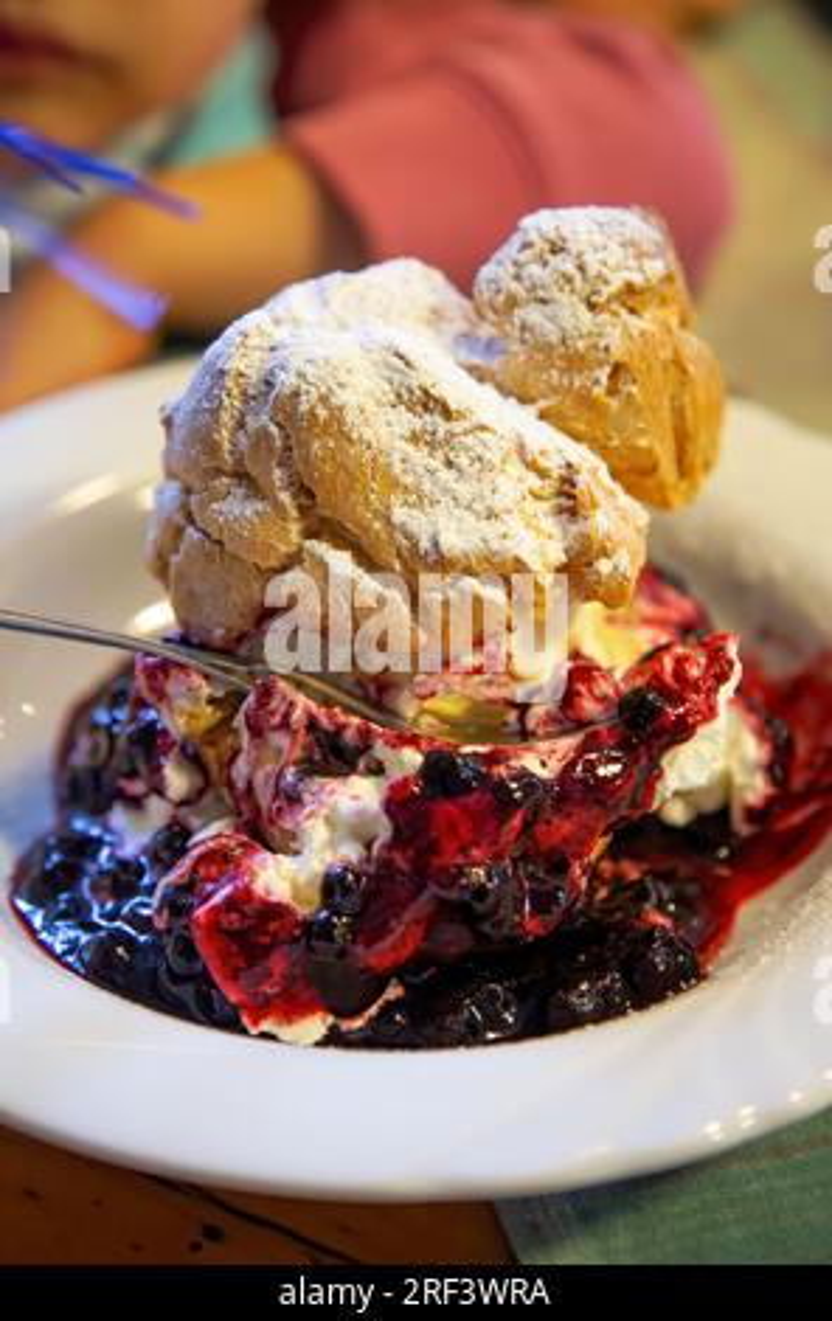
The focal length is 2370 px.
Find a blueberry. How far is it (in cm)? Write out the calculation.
Location: (659, 965)
Edge pixels: (628, 951), (698, 979)
Size in the image = √((698 − 628)² + (979 − 951)²) = 75 px
Physical size ≈ 1.1 cm
Depth = focal length × physical size ÷ size in the image = 2370 × 1.1 ÷ 75 = 34.8 cm
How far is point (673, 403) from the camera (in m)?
0.369
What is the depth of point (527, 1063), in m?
0.319
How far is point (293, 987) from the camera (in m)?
0.339
